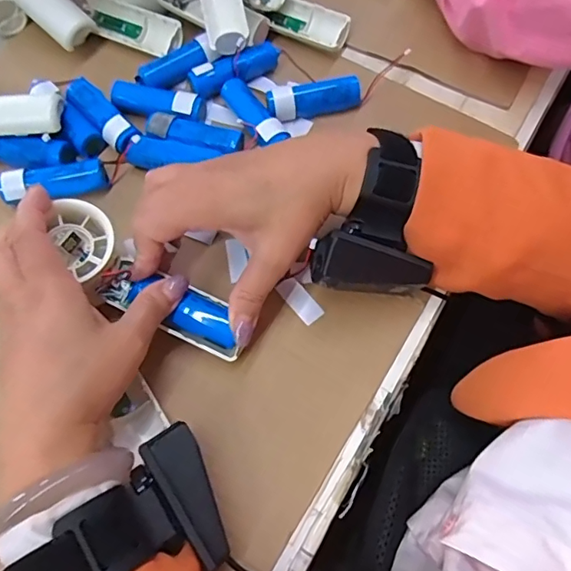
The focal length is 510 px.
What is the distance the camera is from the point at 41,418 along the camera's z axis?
0.760 ft

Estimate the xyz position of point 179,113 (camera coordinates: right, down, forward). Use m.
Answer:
(-0.080, -0.129, 0.381)

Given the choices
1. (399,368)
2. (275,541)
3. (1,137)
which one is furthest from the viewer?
(1,137)

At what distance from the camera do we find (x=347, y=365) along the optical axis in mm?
329

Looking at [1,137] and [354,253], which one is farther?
[1,137]

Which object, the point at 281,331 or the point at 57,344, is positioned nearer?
the point at 57,344

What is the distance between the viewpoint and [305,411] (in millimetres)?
316

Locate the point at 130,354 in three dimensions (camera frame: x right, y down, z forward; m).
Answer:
(-0.081, 0.036, 0.266)

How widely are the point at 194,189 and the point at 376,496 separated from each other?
0.25 m

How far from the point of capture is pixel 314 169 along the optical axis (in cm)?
28.7

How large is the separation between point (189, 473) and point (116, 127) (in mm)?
254

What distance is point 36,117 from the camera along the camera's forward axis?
0.36 m

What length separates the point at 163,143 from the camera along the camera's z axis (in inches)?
14.61

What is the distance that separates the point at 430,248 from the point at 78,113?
27.8 cm

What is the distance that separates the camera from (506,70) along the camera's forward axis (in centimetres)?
41.7

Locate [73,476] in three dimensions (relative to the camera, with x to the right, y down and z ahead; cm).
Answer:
(-9.5, 8.6, 22.7)

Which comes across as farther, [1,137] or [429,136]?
[1,137]

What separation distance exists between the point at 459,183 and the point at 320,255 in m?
0.09

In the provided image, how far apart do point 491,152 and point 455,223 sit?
0.163 feet

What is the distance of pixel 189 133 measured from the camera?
0.37 m

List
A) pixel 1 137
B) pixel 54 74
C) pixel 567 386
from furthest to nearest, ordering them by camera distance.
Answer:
pixel 54 74, pixel 1 137, pixel 567 386

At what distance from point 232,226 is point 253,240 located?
0.047 ft

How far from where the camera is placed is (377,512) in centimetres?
35.8
